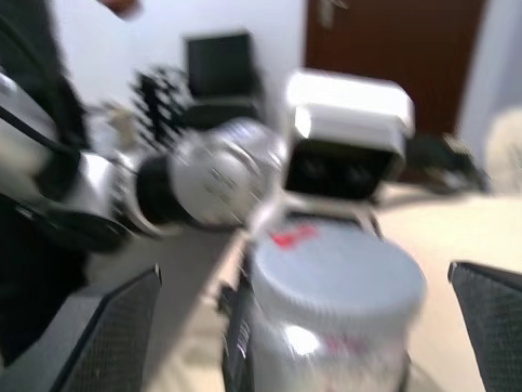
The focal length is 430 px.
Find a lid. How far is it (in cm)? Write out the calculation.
Pixel: (328, 277)
Edges: (253, 259), (421, 298)
Apparent size = √((421 − 253)² + (298 − 259)²) = 172 px
Actual size ≈ 4.4 cm
Distance from the camera = focal length × actual size ÷ apparent size = 430 × 4.4 ÷ 172 = 11.0 cm
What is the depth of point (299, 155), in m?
0.152
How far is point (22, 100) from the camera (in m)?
0.279
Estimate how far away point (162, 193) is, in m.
0.295
